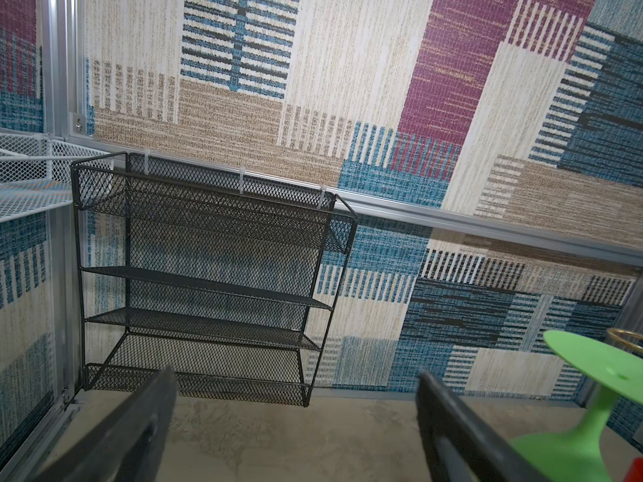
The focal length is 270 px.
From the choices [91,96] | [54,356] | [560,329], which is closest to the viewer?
[91,96]

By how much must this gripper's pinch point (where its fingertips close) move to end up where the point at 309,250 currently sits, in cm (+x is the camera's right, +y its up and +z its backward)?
(-1.5, 3.4, -38.2)

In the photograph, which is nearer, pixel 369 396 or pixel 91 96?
pixel 91 96

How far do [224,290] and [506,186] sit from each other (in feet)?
1.848

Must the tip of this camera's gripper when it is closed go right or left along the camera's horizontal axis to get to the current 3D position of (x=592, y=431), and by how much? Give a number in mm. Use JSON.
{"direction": "right", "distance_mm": 192}

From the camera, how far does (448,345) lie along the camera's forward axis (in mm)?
660

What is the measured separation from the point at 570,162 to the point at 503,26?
11.38 inches

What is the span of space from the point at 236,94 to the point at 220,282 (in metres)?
0.303

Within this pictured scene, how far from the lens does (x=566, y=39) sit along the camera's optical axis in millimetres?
489

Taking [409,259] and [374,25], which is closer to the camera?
[374,25]

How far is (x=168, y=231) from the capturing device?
1.435 feet

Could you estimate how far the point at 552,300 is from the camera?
691mm

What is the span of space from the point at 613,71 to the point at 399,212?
45.4cm

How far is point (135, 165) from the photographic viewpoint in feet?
1.214

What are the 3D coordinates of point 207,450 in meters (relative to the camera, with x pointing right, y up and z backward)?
(-0.174, -0.298, -0.403)

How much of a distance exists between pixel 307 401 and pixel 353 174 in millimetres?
362

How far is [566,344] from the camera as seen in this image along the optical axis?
200 mm

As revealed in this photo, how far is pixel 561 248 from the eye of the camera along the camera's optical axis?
0.586 metres

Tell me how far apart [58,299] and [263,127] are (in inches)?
16.74

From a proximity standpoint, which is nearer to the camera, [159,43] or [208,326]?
[159,43]

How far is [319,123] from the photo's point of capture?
44.4cm

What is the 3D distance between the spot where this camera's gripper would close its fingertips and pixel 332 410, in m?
0.510

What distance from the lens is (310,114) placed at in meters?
0.437

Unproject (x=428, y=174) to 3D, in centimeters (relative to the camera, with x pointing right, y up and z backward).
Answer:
(19.4, 11.7, -51.8)

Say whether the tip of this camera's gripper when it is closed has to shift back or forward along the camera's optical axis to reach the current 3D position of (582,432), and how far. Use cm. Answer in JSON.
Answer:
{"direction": "forward", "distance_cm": 11.1}

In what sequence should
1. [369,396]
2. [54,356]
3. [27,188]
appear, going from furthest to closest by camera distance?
[369,396] > [54,356] > [27,188]

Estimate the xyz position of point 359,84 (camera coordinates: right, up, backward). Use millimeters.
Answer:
(58, 237, -438)
